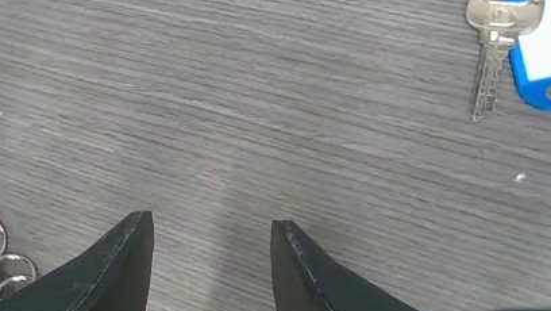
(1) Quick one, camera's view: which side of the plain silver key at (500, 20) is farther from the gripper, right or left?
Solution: right
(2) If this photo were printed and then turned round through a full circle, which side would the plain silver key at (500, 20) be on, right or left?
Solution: right
